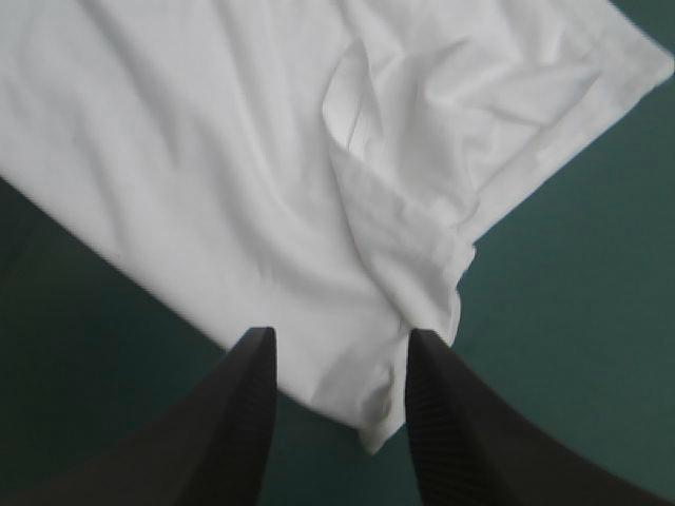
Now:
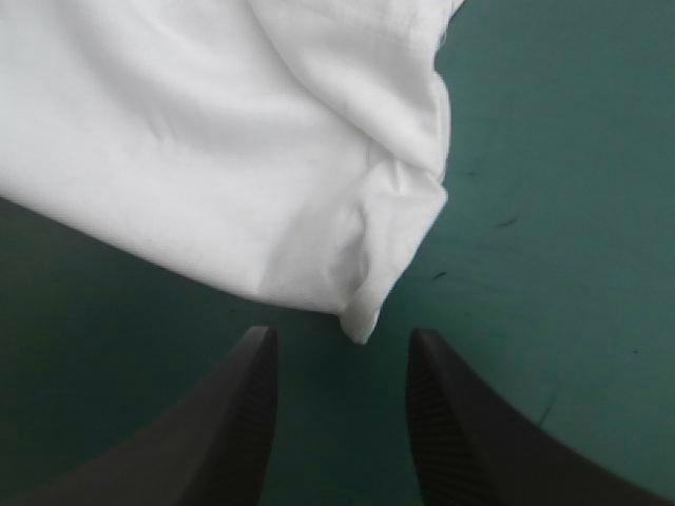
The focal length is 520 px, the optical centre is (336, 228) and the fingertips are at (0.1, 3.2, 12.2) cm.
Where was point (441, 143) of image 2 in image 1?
[450, 337]
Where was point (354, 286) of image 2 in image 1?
[377, 419]
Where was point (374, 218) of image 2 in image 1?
[399, 378]
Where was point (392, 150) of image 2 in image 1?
[418, 330]
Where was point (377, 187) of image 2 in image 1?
[403, 353]
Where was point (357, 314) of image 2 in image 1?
[373, 436]
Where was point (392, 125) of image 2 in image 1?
[421, 318]
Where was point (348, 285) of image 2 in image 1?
[371, 415]
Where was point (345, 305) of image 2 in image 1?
[366, 426]
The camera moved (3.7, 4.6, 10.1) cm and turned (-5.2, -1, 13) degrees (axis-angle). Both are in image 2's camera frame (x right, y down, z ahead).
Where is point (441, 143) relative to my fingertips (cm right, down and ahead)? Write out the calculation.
Same point in image 1: (450, 337)
Lens distortion: small
Corrected for the turn = (450, 337) rotated by (5.2, 1, -13) degrees = (474, 260)
Shift in y = 260 - 143 = 117 px
Pixels from centre = 260 - 228 = 32 px
Depth = (focal length × move down - pixels from centre × move ahead) / shift = (520 × 4.6 - 32 × 10.1) / 117 = (2392 - 323.2) / 117 = 2068.8 / 117 = 17.7 cm
Right of the camera = (x - centre x) × depth / focal length = (441 - 336) × 17.7 / 520 = 3.6 cm
Down from the camera = (y - centre y) × depth / focal length = (143 - 228) × 17.7 / 520 = -2.9 cm
Offset = (right, down, depth) - fingertips = (3.6, -2.9, 17.7) - (0.1, 3.2, 12.2) = (3.5, -6.1, 5.5) cm
Would closing now pinch that exact spot? no
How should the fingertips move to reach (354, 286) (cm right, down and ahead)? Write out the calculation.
Same point in image 1: (377, 419)
Lens distortion: small
Corrected for the turn = (377, 419) rotated by (5.2, 1, -13) degrees = (420, 353)
Shift in y = 353 - 286 = 67 px
Pixels from centre = 353 - 228 = 125 px
Depth = (focal length × move down - pixels from centre × move ahead) / shift = (520 × 4.6 - 125 × 10.1) / 67 = (2392 - 1262.5) / 67 = 1129.5 / 67 = 16.9 cm
Right of the camera = (x - centre x) × depth / focal length = (354 - 336) × 16.9 / 520 = 0.6 cm
Down from the camera = (y - centre y) × depth / focal length = (286 - 228) × 16.9 / 520 = 1.9 cm
Offset = (right, down, depth) - fingertips = (0.6, 1.9, 16.9) - (0.1, 3.2, 12.2) = (0.5, -1.3, 4.7) cm
Would closing now pinch that exact spot? no
